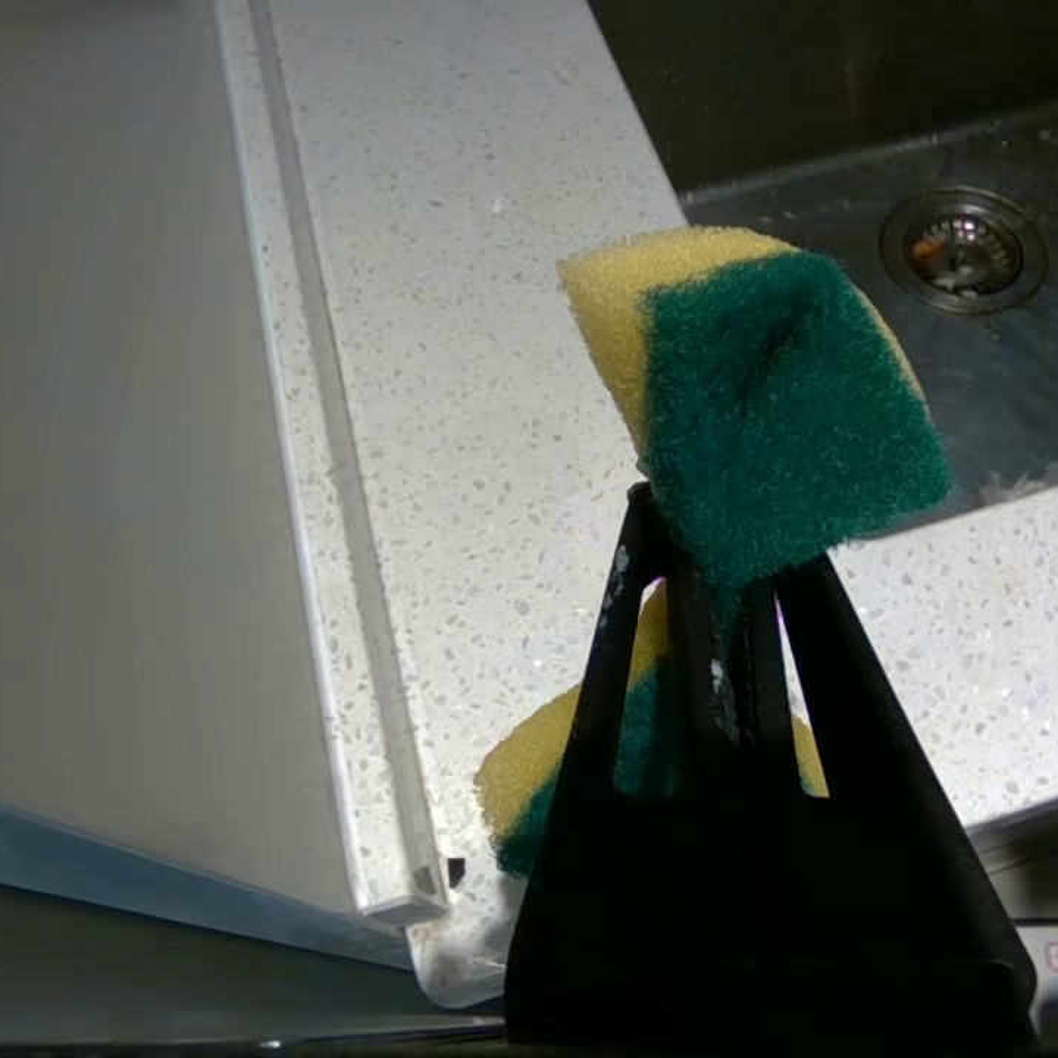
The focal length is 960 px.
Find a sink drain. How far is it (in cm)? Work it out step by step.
Location: (961, 244)
Endpoints: (882, 250), (1044, 250)
Size in pixels = 1044 − 882 = 162 px
Physical size ≈ 11.9 cm
Depth = focal length × physical size ÷ size in pixels = 960 × 11.9 ÷ 162 = 70.5 cm
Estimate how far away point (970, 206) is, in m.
0.711
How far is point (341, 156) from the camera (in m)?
0.441
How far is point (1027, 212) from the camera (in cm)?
70.9
